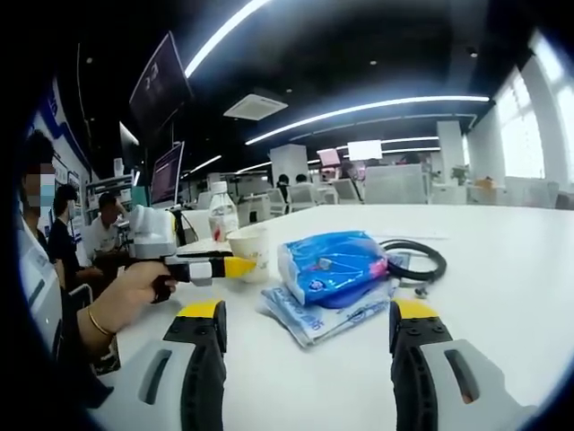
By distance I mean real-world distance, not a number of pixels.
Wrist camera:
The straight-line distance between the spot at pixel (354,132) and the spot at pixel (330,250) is 5.304 metres.
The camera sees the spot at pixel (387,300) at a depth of 0.203 metres.
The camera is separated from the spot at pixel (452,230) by 0.421 metres.
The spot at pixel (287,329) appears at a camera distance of 0.186 metres.
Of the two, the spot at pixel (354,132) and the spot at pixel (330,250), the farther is the spot at pixel (354,132).
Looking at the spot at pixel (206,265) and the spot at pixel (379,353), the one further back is the spot at pixel (206,265).
